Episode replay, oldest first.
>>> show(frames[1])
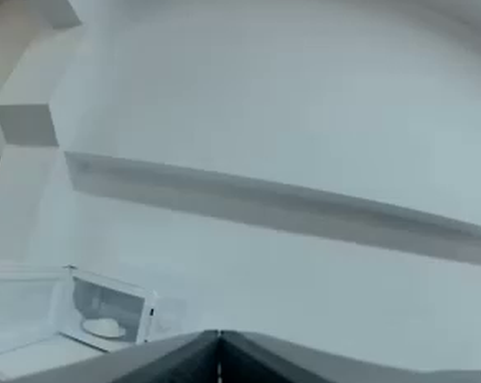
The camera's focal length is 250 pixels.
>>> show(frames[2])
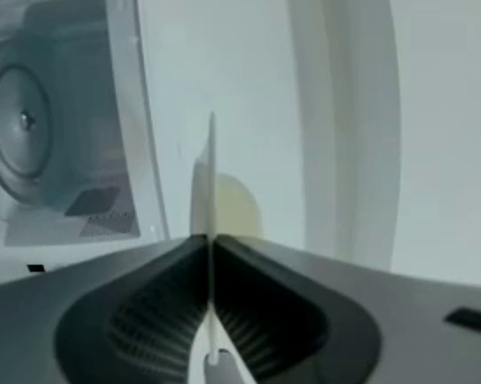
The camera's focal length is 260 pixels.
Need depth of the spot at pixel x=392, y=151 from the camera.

roughly 53.7 cm

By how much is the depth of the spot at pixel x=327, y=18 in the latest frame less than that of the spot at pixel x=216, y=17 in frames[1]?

70.4 cm

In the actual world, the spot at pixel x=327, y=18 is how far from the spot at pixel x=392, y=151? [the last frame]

roughly 34.3 cm

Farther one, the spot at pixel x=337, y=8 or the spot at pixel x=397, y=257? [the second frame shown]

the spot at pixel x=397, y=257

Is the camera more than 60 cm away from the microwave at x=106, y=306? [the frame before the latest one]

yes

